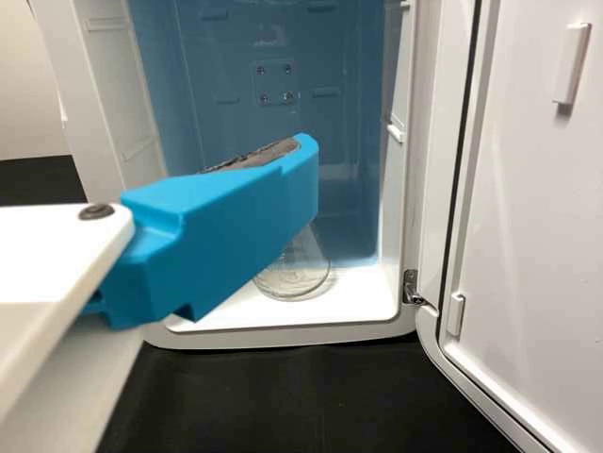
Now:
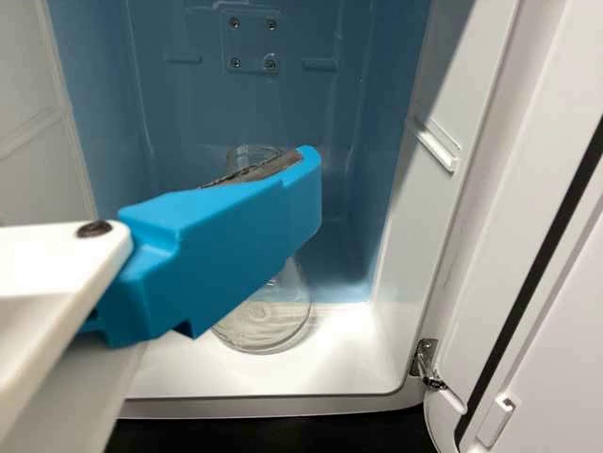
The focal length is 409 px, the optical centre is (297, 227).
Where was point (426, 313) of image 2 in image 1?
[406, 250]
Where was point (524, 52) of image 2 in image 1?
[420, 60]
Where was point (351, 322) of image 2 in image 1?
[363, 278]
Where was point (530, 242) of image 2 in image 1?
[448, 174]
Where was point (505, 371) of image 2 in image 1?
[453, 271]
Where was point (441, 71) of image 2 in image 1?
[392, 83]
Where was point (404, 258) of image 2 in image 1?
[390, 215]
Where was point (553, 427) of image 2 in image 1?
[486, 302]
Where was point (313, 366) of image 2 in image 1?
[332, 305]
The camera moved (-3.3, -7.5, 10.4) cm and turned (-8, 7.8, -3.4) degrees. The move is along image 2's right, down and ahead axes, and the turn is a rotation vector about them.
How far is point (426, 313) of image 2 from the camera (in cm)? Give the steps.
In image 1: (406, 250)
Lens distortion: small
Without the rotation = (406, 250) rotated by (8, -7.8, 3.4) degrees = (348, 198)
Parallax in y = 198 − 313 = -115 px
Pixels from centre = 198 − 227 = -29 px
Depth = (focal length × move down − pixels from centre × move ahead) / parallax = (409 × (-7.5) − (-29) × 10.4) / (-115) = (-3067.5 − (-301.6)) / (-115) = -2765.9 / (-115) = 24.1 cm
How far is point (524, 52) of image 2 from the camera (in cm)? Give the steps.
In image 1: (420, 60)
Lens distortion: small
Without the rotation = (420, 60) rotated by (8, -7.8, 3.4) degrees = (379, 2)
Parallax in x = 379 − 524 = -145 px
Pixels from centre = 379 − 297 = 82 px
Depth = (focal length × move right − pixels from centre × move ahead) / parallax = (409 × (-3.3) − 82 × 10.4) / (-145) = (-1349.7 − 852.8) / (-145) = -2202.5 / (-145) = 15.2 cm
